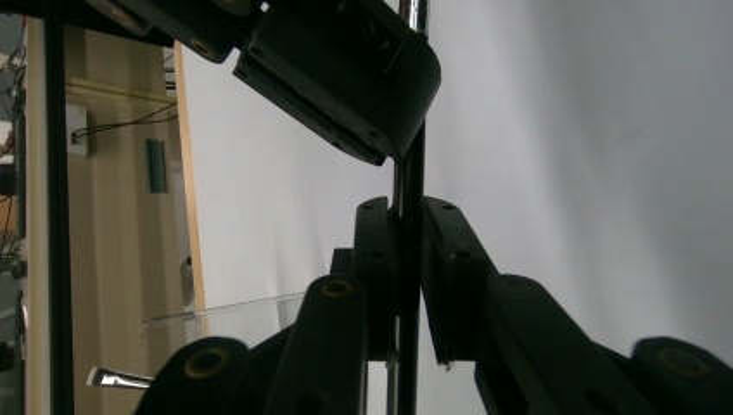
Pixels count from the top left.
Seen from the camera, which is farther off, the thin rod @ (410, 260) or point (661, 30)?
Point (661, 30).
